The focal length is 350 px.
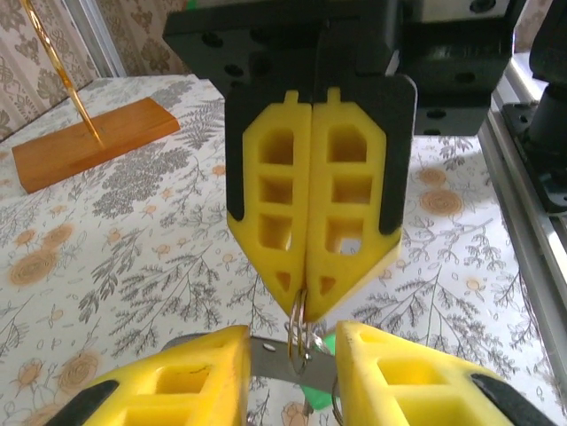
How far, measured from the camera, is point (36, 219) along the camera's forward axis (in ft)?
1.28

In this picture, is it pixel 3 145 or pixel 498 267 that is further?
pixel 3 145

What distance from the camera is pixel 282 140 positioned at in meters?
0.10

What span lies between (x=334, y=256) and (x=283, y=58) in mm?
58

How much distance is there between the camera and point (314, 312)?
9.7 cm

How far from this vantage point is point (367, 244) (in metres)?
0.09

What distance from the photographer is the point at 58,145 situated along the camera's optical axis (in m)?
0.48

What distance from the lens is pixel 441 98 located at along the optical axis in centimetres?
11.8

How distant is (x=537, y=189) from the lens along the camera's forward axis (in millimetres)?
326

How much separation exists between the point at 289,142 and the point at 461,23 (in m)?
0.06

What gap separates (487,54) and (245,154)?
0.247ft

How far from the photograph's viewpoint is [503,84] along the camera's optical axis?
49.1 cm

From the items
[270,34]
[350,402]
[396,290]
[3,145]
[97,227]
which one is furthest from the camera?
[3,145]

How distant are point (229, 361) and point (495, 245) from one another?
0.934 feet

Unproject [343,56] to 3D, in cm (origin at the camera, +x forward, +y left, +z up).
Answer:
(8.8, -1.5, 4.0)

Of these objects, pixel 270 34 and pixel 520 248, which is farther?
pixel 520 248

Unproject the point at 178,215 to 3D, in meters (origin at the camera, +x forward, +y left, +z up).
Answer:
(0.364, 0.114, -0.002)
